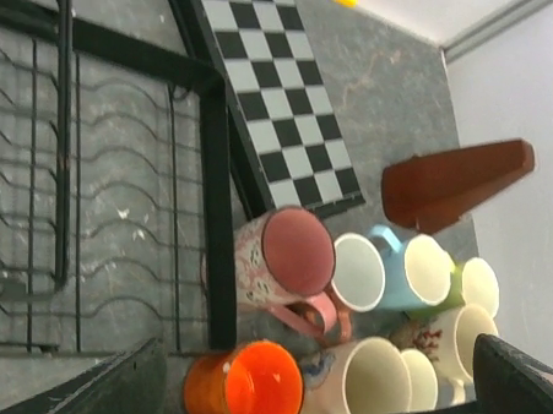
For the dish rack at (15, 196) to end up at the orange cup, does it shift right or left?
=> right
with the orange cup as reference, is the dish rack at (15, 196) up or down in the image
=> up
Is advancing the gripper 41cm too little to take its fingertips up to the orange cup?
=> Nope.
